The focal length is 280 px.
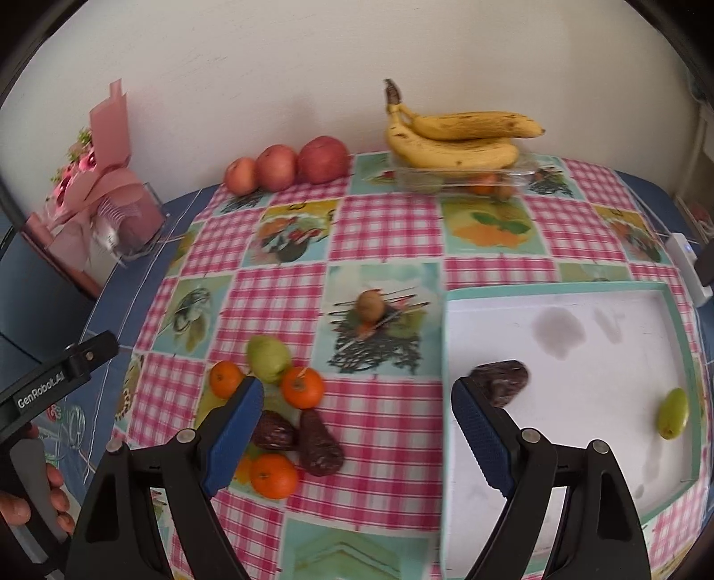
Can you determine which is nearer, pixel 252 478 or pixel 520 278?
pixel 252 478

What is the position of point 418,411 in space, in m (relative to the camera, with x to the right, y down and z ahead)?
(0.048, 0.081, 0.196)

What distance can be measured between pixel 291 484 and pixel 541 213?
1.248ft

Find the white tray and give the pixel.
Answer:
[587, 394]

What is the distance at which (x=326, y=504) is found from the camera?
170 millimetres

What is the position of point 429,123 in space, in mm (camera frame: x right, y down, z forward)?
(87, -218, 265)

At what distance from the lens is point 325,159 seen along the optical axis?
13.51 inches

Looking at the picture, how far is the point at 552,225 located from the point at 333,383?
11.60 inches

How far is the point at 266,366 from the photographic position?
210 millimetres

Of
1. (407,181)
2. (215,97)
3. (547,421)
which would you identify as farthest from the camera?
(215,97)

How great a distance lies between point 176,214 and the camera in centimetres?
47.1

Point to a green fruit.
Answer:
(673,413)

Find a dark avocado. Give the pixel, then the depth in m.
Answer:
(502, 386), 0.161 m

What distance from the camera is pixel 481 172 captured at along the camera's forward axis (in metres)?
0.251

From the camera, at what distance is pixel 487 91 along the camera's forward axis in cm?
28.0

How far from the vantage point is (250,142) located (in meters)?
0.411

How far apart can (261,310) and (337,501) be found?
0.200m

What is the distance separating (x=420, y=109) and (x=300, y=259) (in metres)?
0.298

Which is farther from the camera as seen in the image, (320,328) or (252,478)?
(320,328)

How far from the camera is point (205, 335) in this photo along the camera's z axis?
281mm
